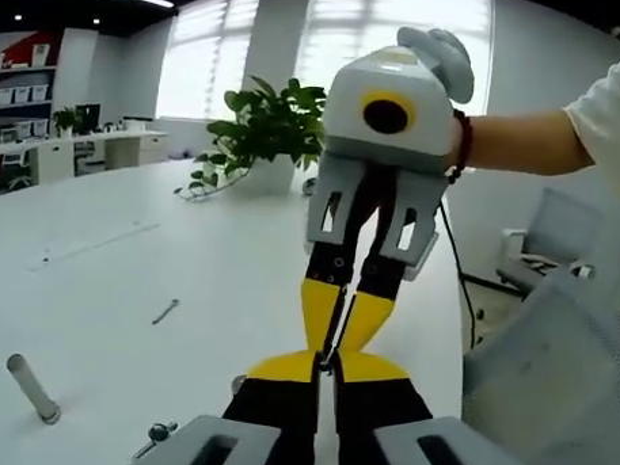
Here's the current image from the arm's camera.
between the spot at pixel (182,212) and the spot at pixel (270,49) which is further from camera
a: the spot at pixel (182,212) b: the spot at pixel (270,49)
b

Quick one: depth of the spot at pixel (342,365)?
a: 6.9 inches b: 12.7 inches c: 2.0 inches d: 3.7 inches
d

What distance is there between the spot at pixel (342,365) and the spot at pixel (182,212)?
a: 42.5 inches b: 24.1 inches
b

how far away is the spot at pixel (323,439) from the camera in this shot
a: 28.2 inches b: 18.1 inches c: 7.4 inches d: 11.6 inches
c

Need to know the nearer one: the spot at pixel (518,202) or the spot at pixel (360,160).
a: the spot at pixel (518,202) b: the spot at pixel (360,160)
b

